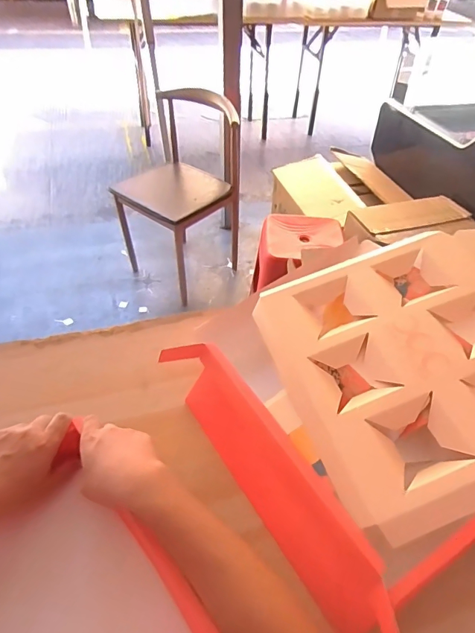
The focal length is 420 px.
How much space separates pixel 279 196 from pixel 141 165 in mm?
849

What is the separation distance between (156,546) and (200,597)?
64 mm

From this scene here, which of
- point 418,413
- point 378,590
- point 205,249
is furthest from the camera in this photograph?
point 205,249

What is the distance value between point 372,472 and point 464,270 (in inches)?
13.22

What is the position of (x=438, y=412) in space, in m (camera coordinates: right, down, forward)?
(0.232, 0.110, 0.460)

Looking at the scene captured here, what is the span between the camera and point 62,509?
48.3 centimetres

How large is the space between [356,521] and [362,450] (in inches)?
3.02

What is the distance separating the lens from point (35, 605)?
17.39 inches

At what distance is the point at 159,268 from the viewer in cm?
185.8

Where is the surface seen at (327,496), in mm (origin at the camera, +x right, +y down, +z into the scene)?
(102, 202, 447)

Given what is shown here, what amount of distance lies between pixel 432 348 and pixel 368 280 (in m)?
0.14

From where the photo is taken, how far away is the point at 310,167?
187.8cm

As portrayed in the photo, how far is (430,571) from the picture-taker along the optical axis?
1.218ft

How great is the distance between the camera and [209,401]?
595 millimetres

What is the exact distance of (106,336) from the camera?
73.0cm

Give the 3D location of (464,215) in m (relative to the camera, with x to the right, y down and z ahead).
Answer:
(0.872, -0.382, 1.601)

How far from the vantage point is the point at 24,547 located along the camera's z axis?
0.45 meters

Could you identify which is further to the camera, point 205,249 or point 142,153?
point 142,153

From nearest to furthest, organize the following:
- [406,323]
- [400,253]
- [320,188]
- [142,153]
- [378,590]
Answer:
[378,590] → [406,323] → [400,253] → [320,188] → [142,153]

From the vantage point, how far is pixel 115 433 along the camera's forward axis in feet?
1.56

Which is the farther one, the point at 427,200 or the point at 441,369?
the point at 427,200

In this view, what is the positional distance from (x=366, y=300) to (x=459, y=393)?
6.95 inches

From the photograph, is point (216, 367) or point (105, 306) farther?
point (105, 306)
